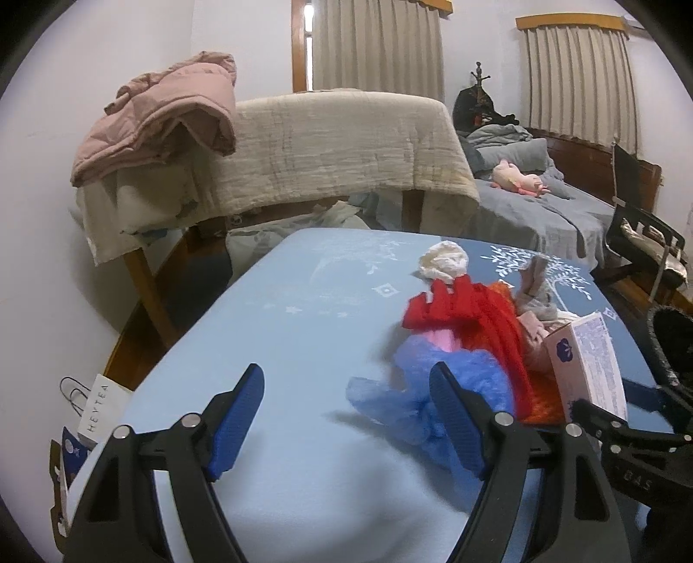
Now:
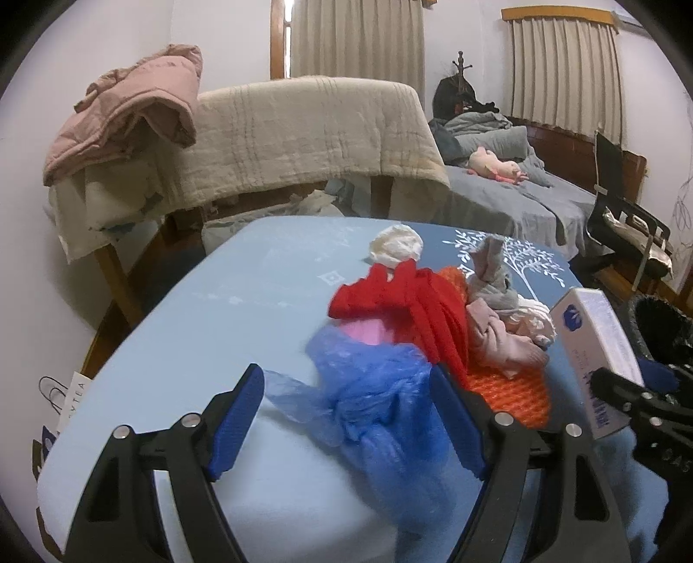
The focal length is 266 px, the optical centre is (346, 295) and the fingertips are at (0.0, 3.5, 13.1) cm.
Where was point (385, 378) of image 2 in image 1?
[471, 379]
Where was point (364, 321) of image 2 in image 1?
[437, 331]
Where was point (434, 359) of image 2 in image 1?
[501, 362]
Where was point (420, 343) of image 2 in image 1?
[490, 349]
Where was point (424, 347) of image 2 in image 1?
[494, 353]
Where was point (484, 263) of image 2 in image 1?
[530, 280]
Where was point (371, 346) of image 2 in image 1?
[449, 352]
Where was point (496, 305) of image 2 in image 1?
[541, 317]
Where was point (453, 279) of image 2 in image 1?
[503, 293]
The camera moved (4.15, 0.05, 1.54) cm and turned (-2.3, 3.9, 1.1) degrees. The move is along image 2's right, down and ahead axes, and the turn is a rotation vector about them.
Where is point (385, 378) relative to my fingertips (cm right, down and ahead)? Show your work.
In image 1: (471, 379)
Lens distortion: too large to triangulate
Estimated depth ≈ 11.9 cm
Right of the camera ≈ 1.8 cm
Down from the camera ≈ 3.9 cm
From the fingertips = (right, down, depth) - fingertips = (1.8, 3.9, 11.9) - (0.0, 3.5, 13.1) = (1.8, 0.4, -1.2) cm
Between the fingers? yes
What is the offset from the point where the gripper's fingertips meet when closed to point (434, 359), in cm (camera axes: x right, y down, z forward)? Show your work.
In image 1: (501, 362)
Lens distortion: too large to triangulate
Estimated depth ≈ 13.7 cm
Right of the camera ≈ 4.8 cm
Down from the camera ≈ 3.5 cm
From the fingertips = (right, down, depth) - fingertips = (4.8, 3.5, 13.7) - (0.0, 3.5, 13.1) = (4.8, 0.0, 0.6) cm
Between the fingers? maybe
